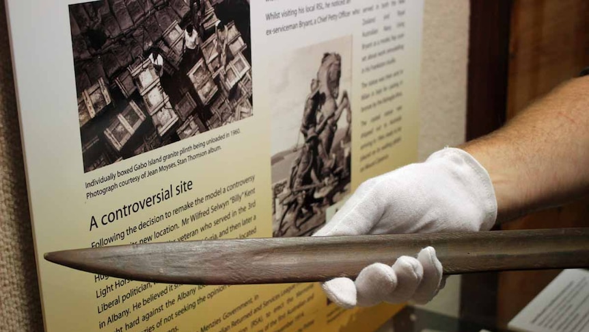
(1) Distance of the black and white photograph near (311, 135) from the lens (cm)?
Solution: Roughly 112.7 cm.
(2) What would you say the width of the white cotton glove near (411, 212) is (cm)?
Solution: Roughly 11.6 cm.
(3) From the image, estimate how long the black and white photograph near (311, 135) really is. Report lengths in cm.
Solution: Roughly 21.1 cm.
